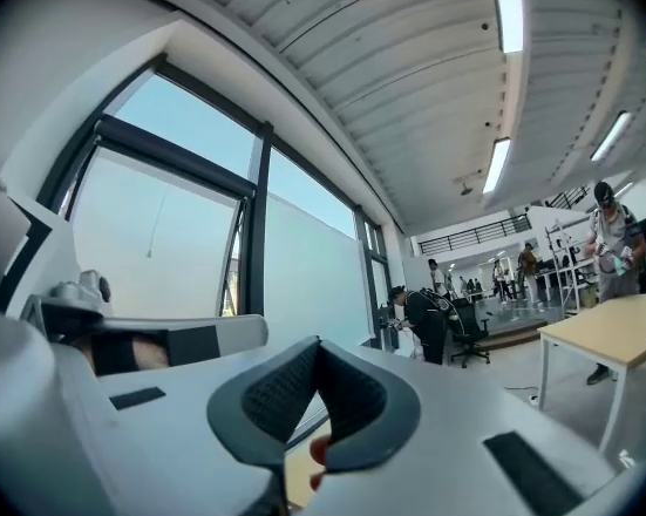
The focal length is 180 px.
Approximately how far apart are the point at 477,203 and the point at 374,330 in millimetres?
3496

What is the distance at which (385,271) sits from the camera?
293.7cm

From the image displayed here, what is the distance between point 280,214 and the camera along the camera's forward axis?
4.071ft

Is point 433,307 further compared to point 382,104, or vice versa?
point 433,307

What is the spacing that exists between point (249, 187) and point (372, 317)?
1.901 m

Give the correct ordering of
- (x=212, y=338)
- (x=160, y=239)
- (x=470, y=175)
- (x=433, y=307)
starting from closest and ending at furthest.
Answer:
(x=212, y=338) → (x=160, y=239) → (x=433, y=307) → (x=470, y=175)

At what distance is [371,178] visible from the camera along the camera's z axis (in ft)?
6.897

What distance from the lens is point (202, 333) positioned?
0.269 ft

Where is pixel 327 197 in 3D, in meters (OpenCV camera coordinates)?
(0.054, -0.691, 1.959)

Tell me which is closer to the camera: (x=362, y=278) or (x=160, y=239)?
(x=160, y=239)

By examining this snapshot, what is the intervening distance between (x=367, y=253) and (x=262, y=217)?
5.537ft

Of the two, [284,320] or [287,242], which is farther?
[287,242]

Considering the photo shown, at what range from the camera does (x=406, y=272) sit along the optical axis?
283.2cm

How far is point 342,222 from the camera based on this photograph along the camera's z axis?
2160mm

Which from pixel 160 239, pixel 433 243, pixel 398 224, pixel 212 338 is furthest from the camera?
pixel 433 243

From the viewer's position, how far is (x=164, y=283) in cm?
61.6

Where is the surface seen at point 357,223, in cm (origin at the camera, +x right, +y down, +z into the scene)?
(47.7, -48.4, 243.1)

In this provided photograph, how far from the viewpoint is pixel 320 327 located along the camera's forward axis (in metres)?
1.329

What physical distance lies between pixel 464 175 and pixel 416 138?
4.215 ft

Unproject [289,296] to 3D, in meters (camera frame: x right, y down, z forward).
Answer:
(-0.222, 0.251, 1.140)

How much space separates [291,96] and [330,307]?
1.719 metres

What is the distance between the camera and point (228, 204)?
0.918 m

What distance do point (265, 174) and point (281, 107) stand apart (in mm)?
593
